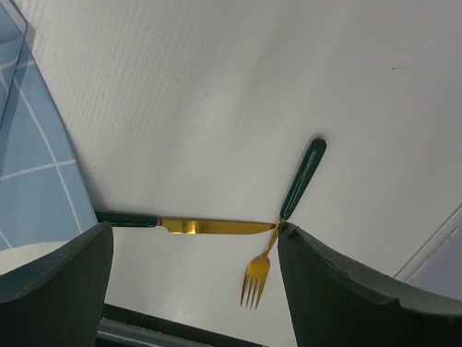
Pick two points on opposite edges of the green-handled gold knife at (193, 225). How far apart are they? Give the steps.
Real size: about 16.0 cm
Endpoints: (98, 219), (266, 231)
Size in the image = sqrt((266 - 98)^2 + (231 - 219)^2) = 168 px
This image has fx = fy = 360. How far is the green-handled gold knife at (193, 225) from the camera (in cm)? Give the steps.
Depth = focal length * real size / size in the image = 360 * 16.0 / 168 = 34.3 cm
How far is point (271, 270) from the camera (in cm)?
38.1
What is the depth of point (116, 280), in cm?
37.6
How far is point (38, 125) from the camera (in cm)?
29.0
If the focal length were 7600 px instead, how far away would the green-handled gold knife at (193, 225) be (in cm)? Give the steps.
Depth = focal length * real size / size in the image = 7600 * 16.0 / 168 = 723.8 cm
